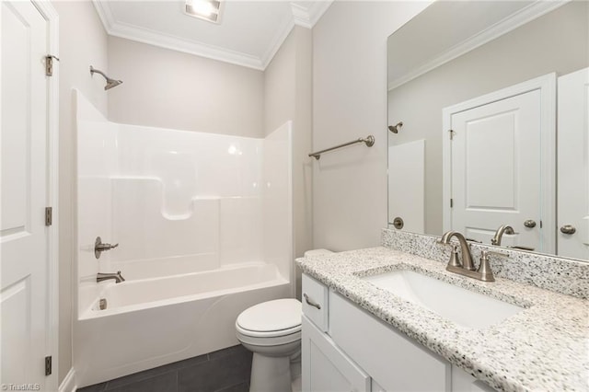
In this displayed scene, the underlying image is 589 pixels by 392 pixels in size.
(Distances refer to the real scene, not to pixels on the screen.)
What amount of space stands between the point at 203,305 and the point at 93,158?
4.33 feet

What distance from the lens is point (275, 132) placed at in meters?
2.32

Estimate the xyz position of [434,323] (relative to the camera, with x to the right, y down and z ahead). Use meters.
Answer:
(0.32, 0.29, 0.53)

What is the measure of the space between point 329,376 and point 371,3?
190 centimetres

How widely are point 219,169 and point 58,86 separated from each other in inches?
54.7

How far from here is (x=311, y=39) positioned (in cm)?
201

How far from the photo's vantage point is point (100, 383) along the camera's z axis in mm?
1454

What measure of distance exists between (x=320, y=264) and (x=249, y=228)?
1.77 metres

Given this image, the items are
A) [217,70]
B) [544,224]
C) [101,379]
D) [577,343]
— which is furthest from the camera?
[217,70]

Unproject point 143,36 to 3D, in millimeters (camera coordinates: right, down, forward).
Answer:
(-1420, -1497, 2205)

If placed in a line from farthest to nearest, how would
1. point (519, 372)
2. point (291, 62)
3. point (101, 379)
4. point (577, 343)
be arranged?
point (291, 62), point (101, 379), point (577, 343), point (519, 372)

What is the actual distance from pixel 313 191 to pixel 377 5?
4.25 ft

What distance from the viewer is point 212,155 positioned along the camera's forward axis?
8.17 ft

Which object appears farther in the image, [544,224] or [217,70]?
[217,70]

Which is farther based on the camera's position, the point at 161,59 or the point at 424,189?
the point at 161,59

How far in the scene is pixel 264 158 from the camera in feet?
8.64

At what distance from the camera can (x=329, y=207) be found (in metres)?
1.82

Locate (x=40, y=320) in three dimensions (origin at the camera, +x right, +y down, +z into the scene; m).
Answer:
(-1.22, 0.60, 1.13)

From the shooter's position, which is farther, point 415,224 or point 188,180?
point 188,180

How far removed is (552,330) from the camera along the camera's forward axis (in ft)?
1.59

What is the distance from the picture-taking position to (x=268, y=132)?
260cm

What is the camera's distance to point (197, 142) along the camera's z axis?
243 cm

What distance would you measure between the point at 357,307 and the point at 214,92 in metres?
2.53
